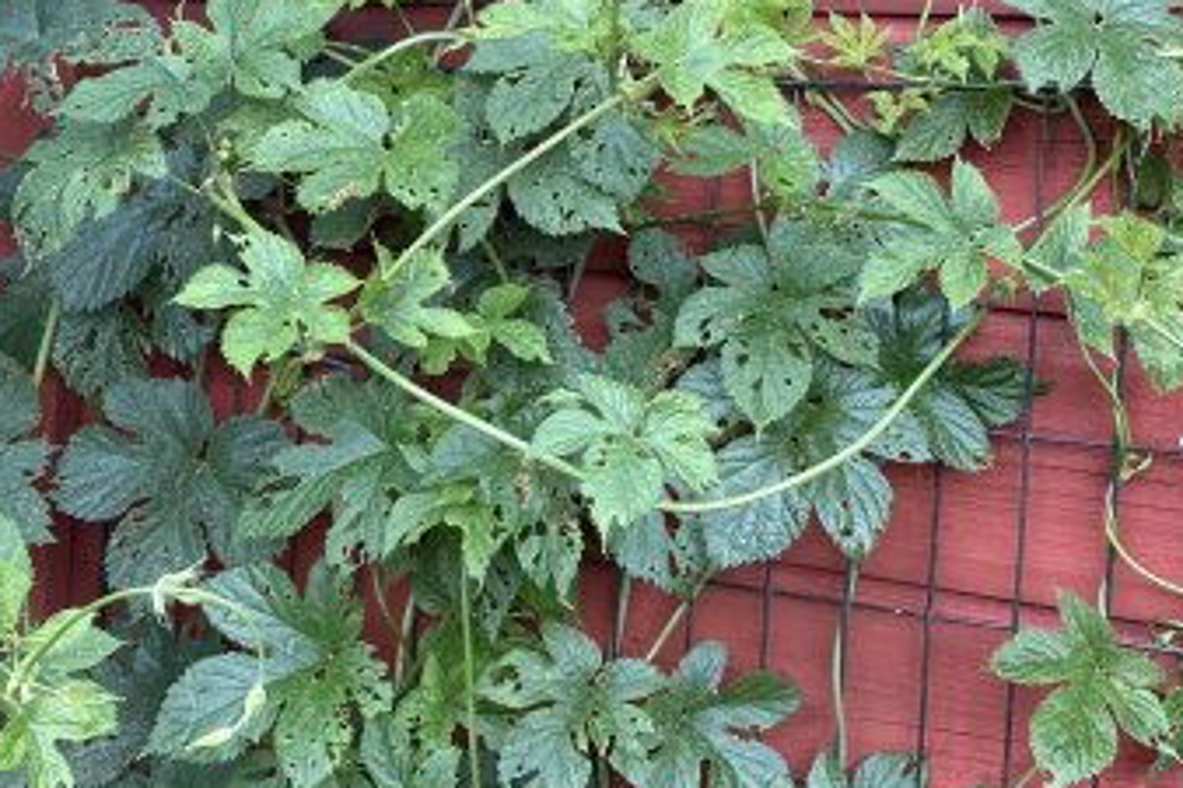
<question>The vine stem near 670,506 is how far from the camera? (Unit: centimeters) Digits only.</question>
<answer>103.2</answer>
